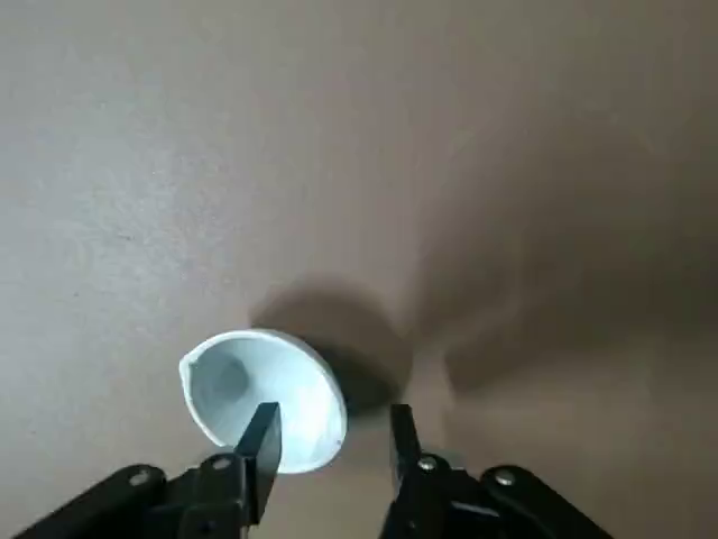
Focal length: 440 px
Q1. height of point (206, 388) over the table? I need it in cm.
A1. 1.9

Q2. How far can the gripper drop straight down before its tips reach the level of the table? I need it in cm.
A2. 2.3

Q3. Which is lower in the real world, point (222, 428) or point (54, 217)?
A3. point (54, 217)

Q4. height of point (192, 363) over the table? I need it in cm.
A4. 2.2

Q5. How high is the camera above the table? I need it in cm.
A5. 13.8

